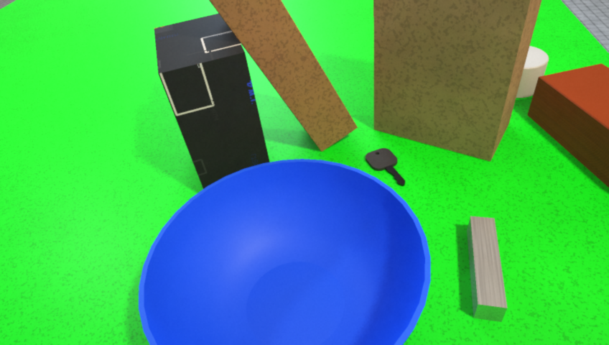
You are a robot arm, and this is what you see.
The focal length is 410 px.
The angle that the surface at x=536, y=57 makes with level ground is 0 deg.
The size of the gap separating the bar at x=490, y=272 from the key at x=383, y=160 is 6.6 cm.
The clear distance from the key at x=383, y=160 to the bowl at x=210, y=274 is 7.3 cm.
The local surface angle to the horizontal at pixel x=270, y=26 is 90 deg.
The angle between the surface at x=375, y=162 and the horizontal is 1 deg.
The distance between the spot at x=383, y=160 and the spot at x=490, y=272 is 14.4 cm.
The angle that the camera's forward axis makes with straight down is 48 deg.
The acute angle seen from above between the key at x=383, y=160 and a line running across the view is 69 deg.
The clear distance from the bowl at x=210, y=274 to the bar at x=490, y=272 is 4.4 cm.
